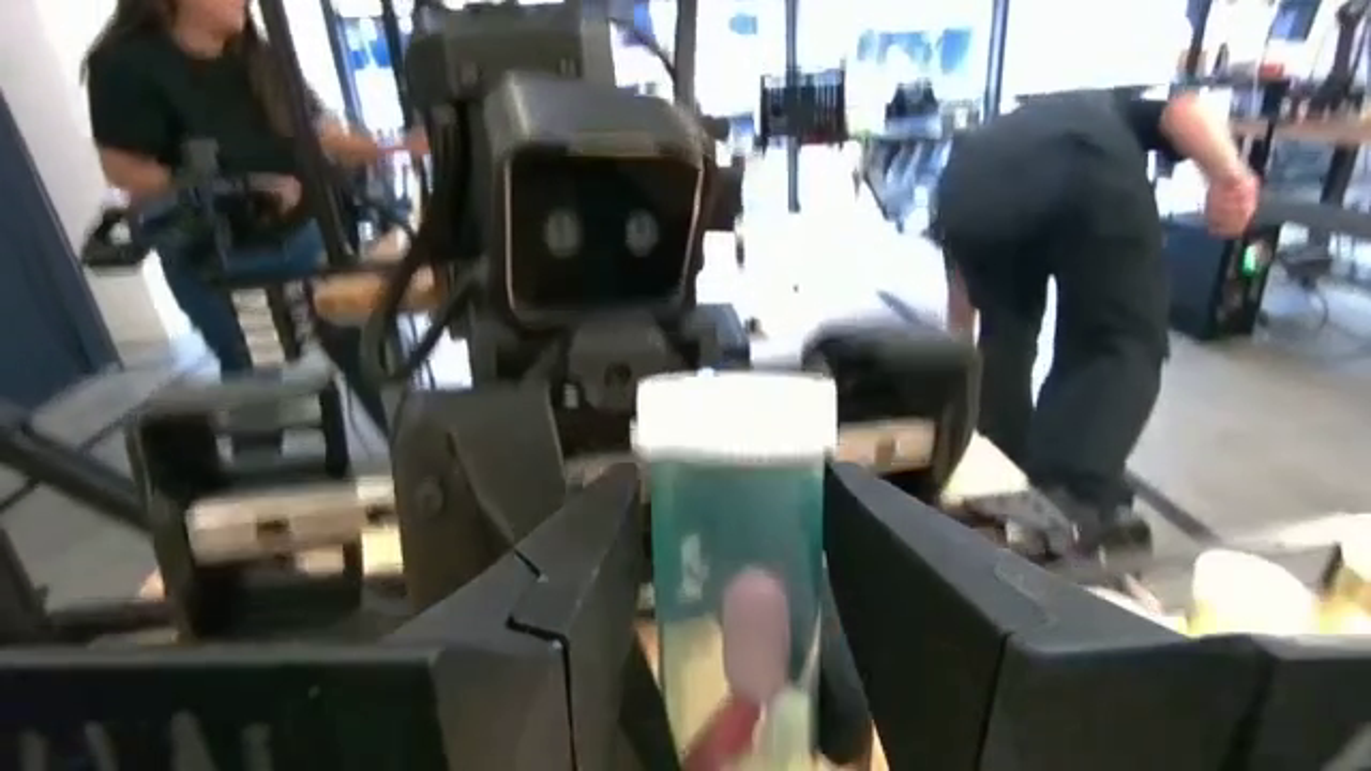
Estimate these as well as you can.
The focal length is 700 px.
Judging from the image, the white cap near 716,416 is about 0.026 metres long.
